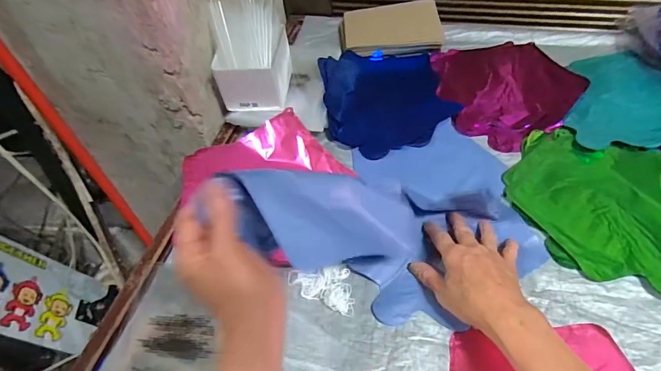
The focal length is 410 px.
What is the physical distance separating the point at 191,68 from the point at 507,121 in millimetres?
486

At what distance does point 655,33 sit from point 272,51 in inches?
25.56

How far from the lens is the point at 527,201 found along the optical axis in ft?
1.72

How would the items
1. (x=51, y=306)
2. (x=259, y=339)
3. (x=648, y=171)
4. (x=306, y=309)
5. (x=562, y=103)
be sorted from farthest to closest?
(x=51, y=306), (x=562, y=103), (x=648, y=171), (x=306, y=309), (x=259, y=339)

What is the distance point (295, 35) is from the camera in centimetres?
86.8

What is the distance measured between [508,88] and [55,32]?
680 millimetres

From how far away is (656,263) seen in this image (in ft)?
1.43

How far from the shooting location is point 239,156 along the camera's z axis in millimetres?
627

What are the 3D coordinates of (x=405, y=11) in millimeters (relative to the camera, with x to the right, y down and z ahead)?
(150, -344, 812)

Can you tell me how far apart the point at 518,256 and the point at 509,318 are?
14.2cm

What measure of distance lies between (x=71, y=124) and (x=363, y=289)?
1.936 ft

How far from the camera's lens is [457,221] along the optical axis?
50.4cm

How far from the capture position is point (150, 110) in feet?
2.12

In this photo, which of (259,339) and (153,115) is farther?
(153,115)

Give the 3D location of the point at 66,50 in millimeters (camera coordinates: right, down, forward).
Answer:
(-366, -187, 594)

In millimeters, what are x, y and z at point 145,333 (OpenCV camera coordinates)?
(-205, 164, 457)

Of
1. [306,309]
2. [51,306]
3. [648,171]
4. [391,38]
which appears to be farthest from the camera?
[51,306]

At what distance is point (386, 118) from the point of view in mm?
658

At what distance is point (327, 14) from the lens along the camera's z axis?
3.109 feet

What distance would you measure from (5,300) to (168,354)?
0.67m

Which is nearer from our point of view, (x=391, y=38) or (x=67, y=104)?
(x=67, y=104)

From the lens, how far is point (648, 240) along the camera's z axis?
1.503 ft

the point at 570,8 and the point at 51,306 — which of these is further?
the point at 51,306
